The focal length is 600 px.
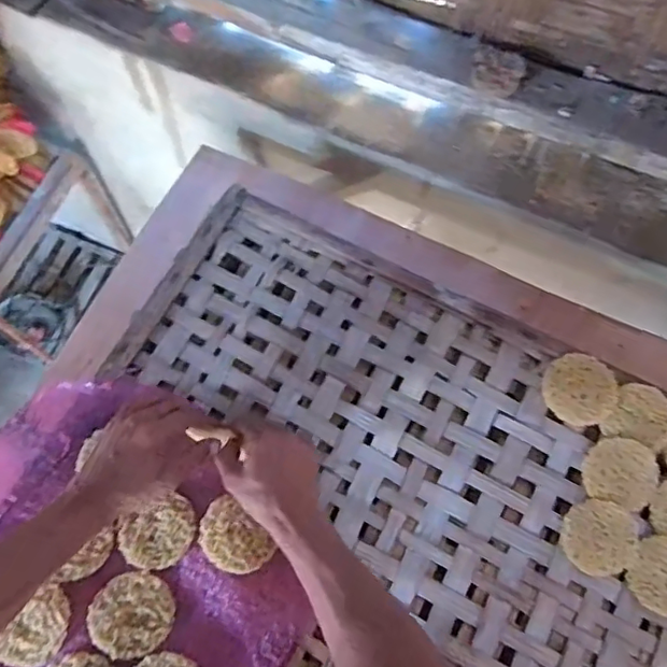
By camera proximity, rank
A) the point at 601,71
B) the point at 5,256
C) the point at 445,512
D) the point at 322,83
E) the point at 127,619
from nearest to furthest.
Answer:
1. the point at 127,619
2. the point at 445,512
3. the point at 601,71
4. the point at 322,83
5. the point at 5,256

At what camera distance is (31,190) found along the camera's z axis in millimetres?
1064

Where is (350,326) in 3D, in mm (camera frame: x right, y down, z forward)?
(20, -7, 709)

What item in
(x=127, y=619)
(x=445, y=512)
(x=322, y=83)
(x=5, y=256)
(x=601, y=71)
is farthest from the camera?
(x=5, y=256)

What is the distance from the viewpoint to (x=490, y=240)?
2.785 feet

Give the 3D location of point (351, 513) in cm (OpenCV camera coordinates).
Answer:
(1.9, 19.4, 63.2)

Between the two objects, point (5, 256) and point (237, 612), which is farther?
point (5, 256)

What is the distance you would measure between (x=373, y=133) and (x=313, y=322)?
10.95 inches

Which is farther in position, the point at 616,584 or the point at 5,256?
the point at 5,256

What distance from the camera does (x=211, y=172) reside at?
2.765 ft

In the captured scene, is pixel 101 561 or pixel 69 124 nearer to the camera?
pixel 101 561

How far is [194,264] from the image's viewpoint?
72.2 cm

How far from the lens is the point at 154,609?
567 mm

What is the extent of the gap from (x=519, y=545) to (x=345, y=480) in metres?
0.195

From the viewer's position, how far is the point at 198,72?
86.8 cm

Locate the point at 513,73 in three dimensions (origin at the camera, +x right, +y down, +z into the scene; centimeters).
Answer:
(20.4, -29.2, 69.6)

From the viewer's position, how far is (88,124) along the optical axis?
1.084m

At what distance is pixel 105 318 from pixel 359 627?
481 millimetres

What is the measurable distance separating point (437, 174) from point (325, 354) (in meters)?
0.299

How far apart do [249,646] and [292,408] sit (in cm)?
24.6

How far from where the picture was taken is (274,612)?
0.575 meters

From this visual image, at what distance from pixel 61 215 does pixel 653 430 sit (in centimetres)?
135.7

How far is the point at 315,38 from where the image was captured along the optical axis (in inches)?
30.15
